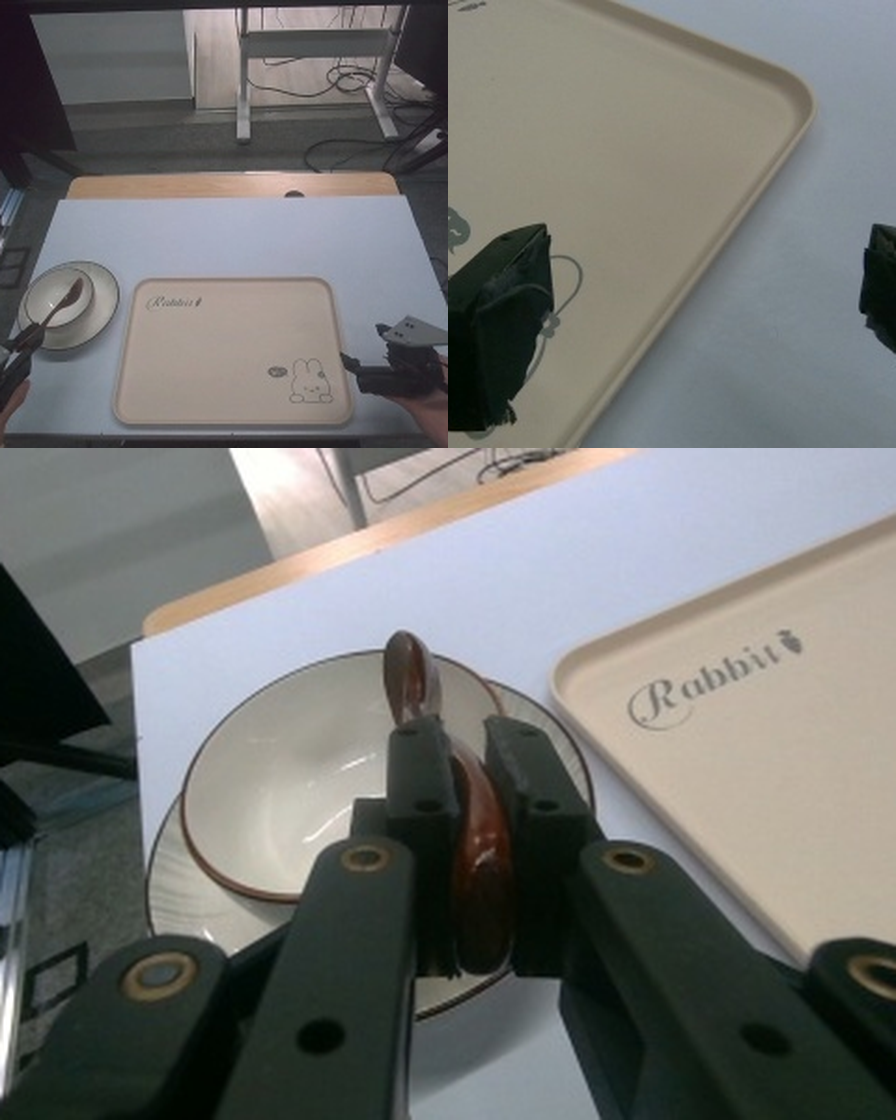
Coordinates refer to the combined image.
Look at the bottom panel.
Operator: Compute the depth of the cream bowl located at (305, 777) in camera coordinates. Measure in centimetres. Leave out the unit.
Robot: 24.7
Operator: Identify the one closer to the camera: the matching cream plate located at (177, 883) or the spoon located at (477, 854).
Robot: spoon
Operator: Which is farther away in this picture, point (590, 625) or point (194, 905)?
Robot: point (590, 625)
Operator: Depth estimate for point (847, 928), please. Measure in centimetres. Leave out the unit.
Robot: 20.8
Operator: Determine whether point (0, 928) or point (169, 496) is closer to the camera.
Robot: point (0, 928)
Operator: hey which is further back, point (830, 891) or point (757, 639)
Robot: point (757, 639)
